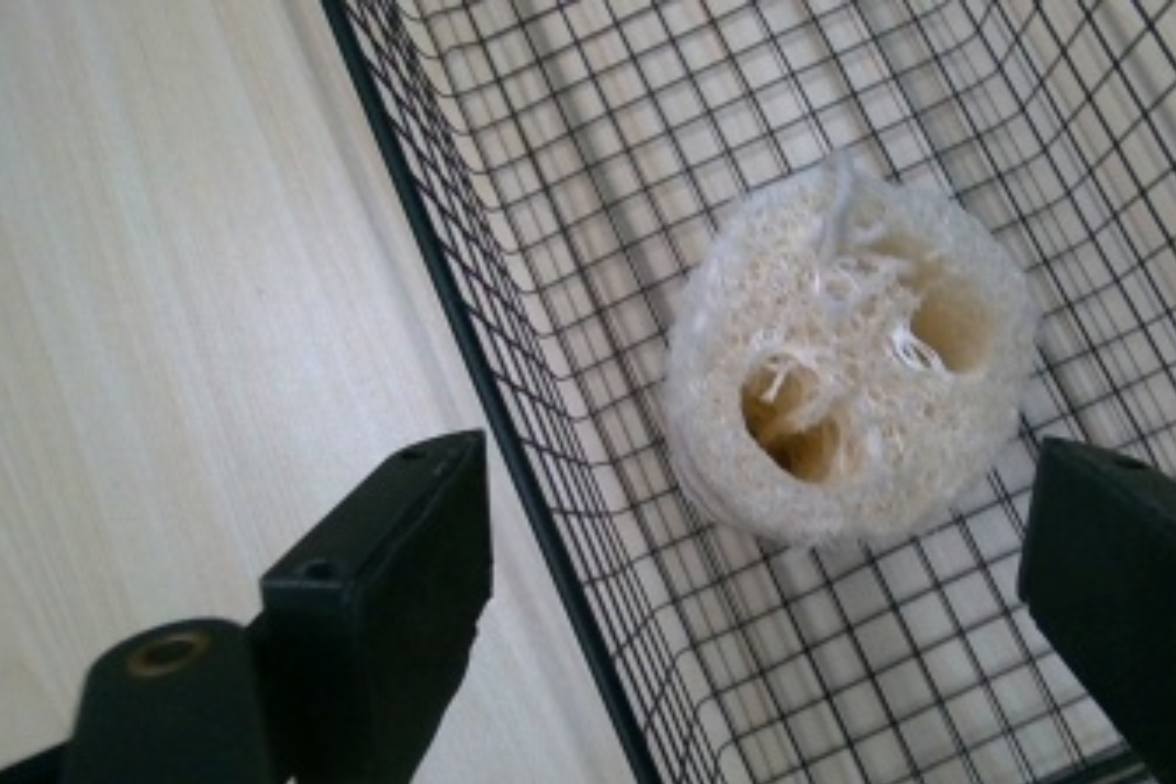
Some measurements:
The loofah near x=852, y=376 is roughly 6.0 cm across.
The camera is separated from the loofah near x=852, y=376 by 12.6 cm.
